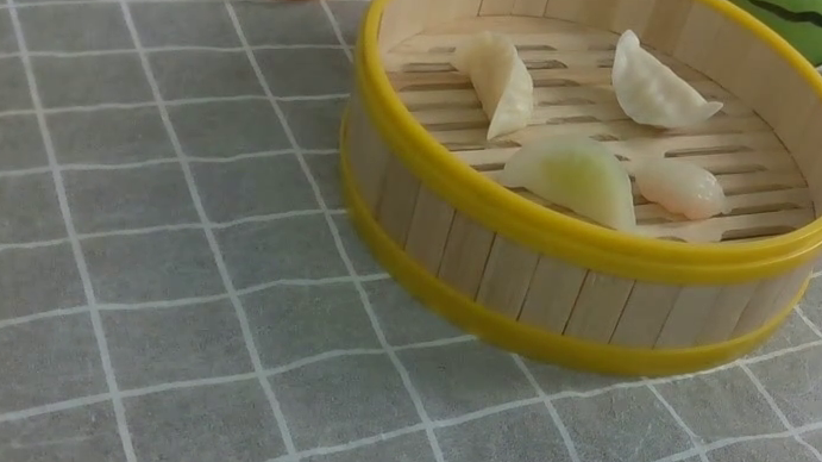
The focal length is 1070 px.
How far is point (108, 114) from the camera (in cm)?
45.1
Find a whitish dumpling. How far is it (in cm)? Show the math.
Location: (662, 101)
Edges: (614, 60), (692, 124)
Apparent size = √((692 - 614)² + (124 - 60)²) = 101 px
Actual size ≈ 4.6 cm
Distance from the camera = focal length · actual size / apparent size = 1070 · 4.6 / 101 = 48.7 cm
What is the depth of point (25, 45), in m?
0.465
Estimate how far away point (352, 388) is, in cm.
39.1
